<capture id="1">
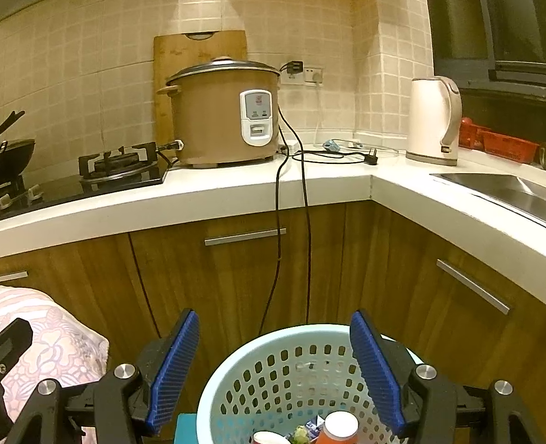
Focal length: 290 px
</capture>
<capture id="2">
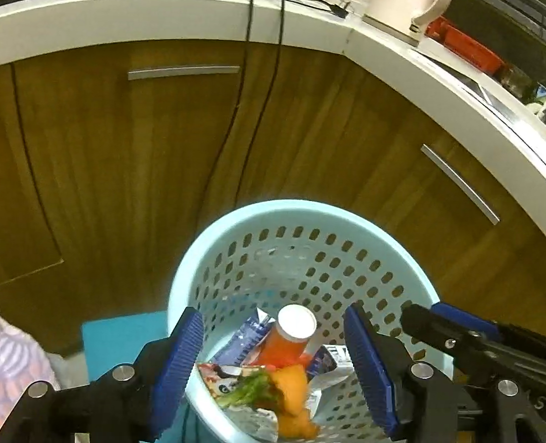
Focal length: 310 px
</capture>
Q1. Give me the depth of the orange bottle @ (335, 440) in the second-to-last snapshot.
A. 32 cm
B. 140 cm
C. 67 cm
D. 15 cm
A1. A

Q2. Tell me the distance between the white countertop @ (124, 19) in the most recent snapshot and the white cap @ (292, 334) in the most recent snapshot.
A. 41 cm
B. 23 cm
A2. A

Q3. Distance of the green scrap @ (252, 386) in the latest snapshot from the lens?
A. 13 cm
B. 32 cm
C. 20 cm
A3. B

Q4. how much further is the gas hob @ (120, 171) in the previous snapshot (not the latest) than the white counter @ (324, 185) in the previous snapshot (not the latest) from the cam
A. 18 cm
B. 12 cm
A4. B

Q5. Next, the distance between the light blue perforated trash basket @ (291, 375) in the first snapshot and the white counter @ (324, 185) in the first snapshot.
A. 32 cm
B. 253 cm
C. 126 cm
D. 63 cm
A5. A

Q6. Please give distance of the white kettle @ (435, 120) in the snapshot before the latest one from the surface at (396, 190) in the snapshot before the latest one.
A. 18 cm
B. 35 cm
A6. B

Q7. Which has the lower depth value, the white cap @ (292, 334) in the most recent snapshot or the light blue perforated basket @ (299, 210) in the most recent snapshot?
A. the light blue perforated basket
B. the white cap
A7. A

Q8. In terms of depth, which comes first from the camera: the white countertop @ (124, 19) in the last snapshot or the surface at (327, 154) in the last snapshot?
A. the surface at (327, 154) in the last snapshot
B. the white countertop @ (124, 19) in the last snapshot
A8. B

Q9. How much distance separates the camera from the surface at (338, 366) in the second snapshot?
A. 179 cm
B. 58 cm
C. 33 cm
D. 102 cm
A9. C

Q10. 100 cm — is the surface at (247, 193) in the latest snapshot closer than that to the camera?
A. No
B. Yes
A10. B

